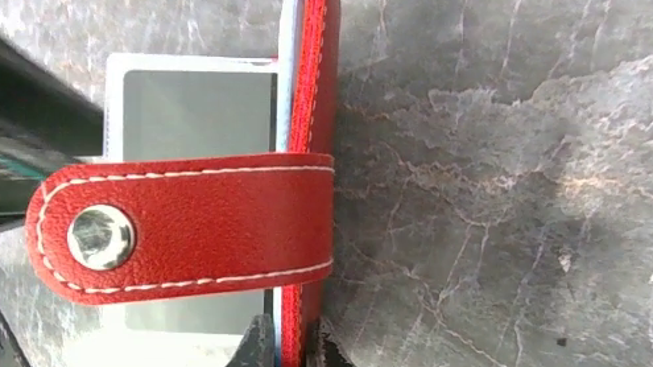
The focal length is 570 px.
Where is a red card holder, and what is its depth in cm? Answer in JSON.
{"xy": [226, 217], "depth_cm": 9.1}
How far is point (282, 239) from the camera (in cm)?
9.5
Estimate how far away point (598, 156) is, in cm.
13.3
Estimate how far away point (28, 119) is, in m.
0.194
